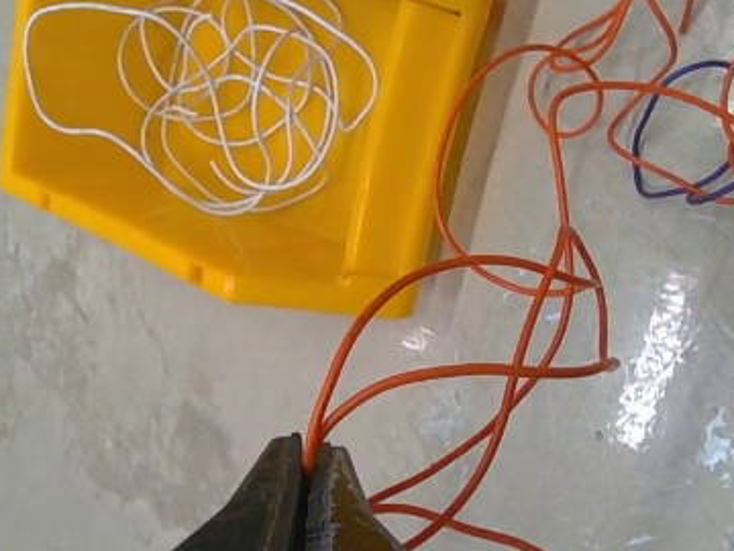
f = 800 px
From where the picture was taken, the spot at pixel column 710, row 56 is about 25 centimetres away.
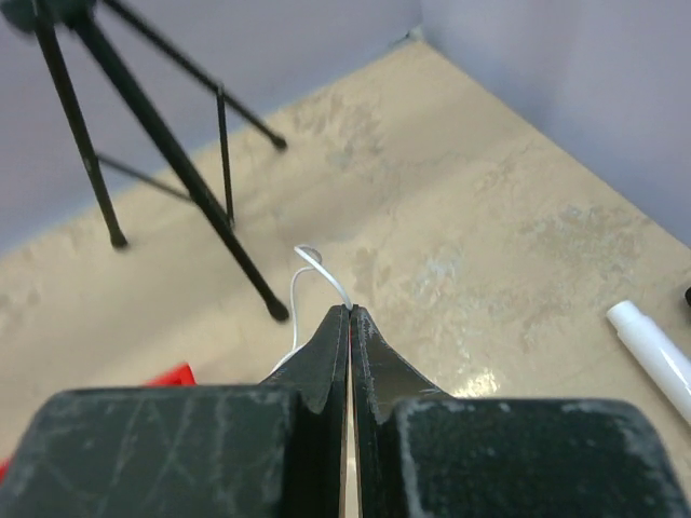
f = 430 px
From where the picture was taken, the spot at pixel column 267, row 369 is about 44 centimetres away.
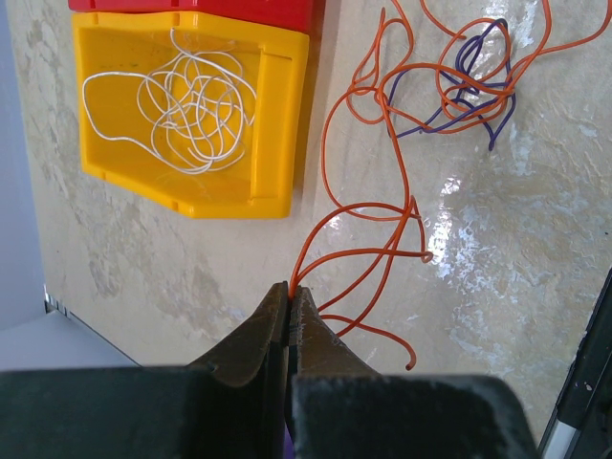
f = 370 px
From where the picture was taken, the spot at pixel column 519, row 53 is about 19 centimetres away.
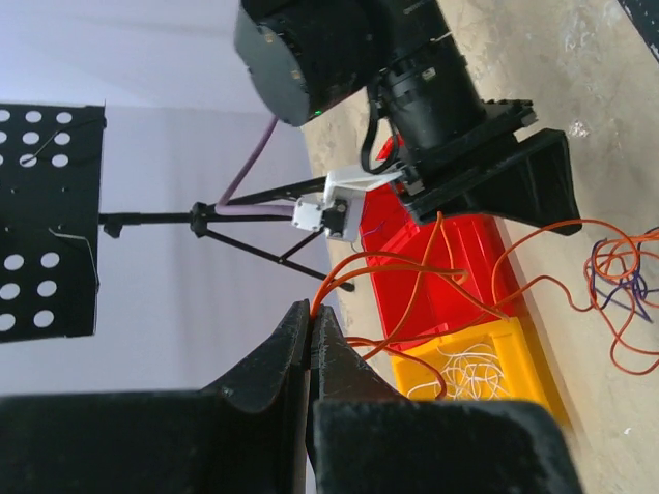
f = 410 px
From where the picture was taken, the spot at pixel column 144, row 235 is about 90 centimetres away.
